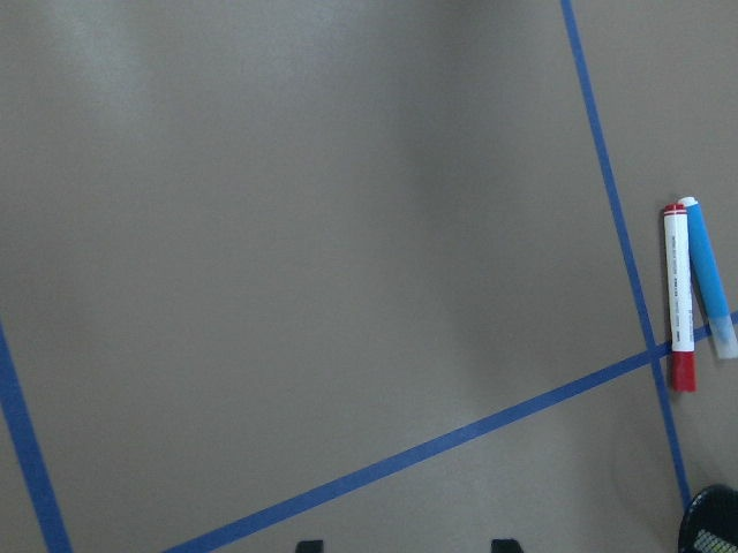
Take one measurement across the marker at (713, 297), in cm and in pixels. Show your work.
True size: about 13.2 cm
Endpoints: (685, 197), (730, 357)
Size in pixels = sqrt((730 - 685)^2 + (357 - 197)^2) = 166 px
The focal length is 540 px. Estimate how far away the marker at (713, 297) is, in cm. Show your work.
Distance = focal length * true size / size in pixels = 540 * 13.2 / 166 = 42.9 cm
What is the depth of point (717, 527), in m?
0.392
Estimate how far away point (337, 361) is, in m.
0.313
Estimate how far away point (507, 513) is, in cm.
35.2
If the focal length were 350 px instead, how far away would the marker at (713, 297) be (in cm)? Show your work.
Distance = focal length * true size / size in pixels = 350 * 13.2 / 166 = 27.8 cm
